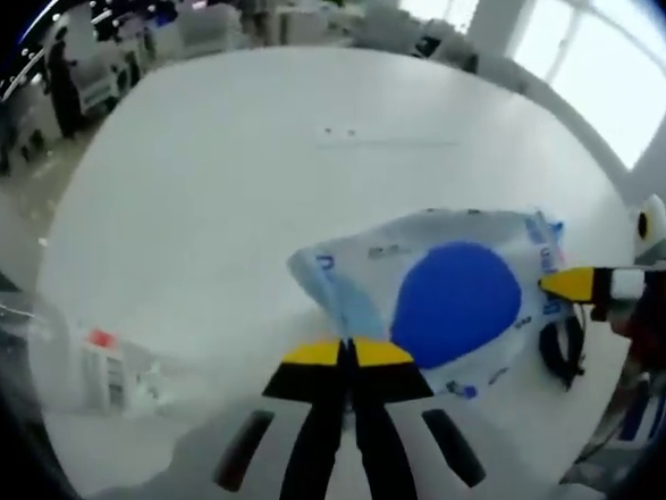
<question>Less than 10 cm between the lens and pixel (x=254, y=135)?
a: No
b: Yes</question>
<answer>a: No</answer>
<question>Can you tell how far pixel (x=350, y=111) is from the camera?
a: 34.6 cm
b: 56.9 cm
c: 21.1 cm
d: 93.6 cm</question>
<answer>a: 34.6 cm</answer>
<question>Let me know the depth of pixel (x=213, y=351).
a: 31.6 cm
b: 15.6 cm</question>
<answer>b: 15.6 cm</answer>
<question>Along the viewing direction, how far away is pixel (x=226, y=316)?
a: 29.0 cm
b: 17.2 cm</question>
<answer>b: 17.2 cm</answer>
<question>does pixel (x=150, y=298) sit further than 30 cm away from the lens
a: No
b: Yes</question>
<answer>a: No</answer>
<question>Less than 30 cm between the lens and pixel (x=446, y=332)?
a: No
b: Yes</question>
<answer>b: Yes</answer>
